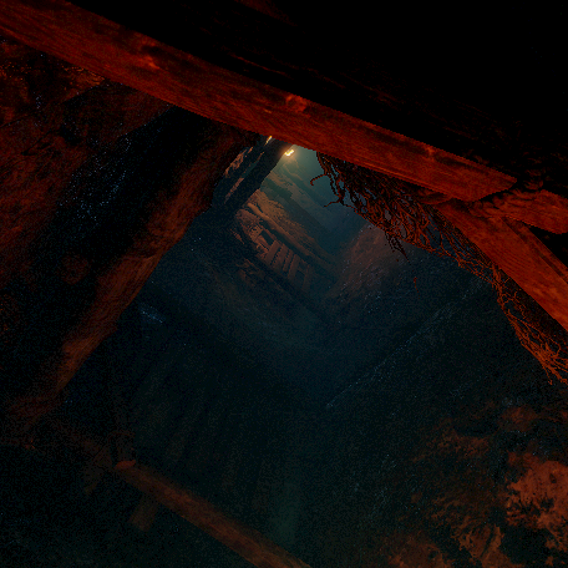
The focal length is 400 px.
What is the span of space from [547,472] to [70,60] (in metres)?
4.23

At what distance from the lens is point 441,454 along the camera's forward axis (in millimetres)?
4546

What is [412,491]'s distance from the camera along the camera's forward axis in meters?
4.48

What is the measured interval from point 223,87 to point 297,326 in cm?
982

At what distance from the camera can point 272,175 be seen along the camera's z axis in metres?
14.0

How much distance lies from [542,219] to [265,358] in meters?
7.26

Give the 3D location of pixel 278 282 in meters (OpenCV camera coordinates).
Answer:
(-0.11, -0.08, 10.19)

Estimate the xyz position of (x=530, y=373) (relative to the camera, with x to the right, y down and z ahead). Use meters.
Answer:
(2.59, 0.92, 4.08)

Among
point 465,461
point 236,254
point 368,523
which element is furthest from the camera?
point 236,254

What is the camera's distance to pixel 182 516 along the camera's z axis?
4660 millimetres

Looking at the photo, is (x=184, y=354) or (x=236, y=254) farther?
(x=236, y=254)

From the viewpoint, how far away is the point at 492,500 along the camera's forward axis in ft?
12.1

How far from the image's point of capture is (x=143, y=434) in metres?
5.45

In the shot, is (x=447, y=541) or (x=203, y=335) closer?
(x=447, y=541)

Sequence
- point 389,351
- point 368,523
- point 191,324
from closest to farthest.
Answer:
point 368,523
point 191,324
point 389,351

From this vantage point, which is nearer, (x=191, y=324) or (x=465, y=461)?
(x=465, y=461)

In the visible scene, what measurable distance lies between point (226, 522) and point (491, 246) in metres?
4.67

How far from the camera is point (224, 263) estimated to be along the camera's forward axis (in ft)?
32.3

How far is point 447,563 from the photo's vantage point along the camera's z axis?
12.2 feet

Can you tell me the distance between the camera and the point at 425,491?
436 centimetres

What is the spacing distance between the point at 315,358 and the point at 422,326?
2575 mm

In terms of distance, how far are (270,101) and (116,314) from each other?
293 centimetres

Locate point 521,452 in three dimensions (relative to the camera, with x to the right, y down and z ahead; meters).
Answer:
(2.19, 1.54, 3.64)
